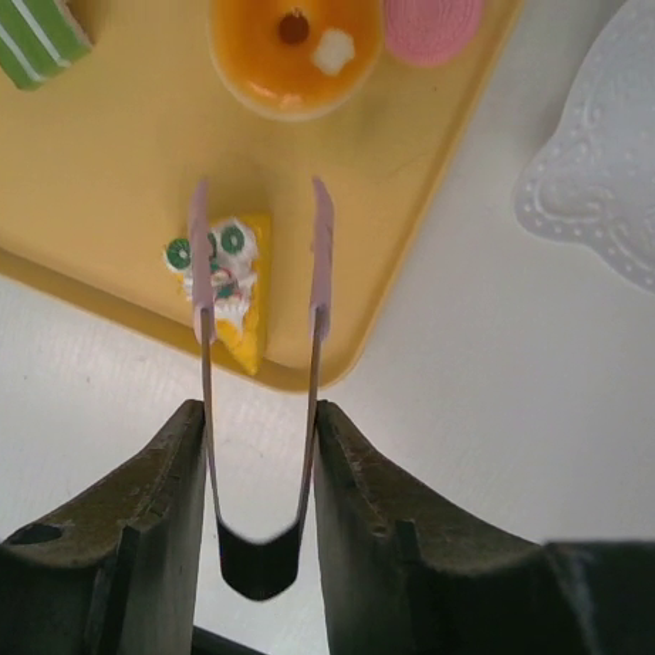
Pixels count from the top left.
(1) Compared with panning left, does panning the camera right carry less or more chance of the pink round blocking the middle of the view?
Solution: more
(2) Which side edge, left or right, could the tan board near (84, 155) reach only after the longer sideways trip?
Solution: right
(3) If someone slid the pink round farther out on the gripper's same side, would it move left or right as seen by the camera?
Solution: right
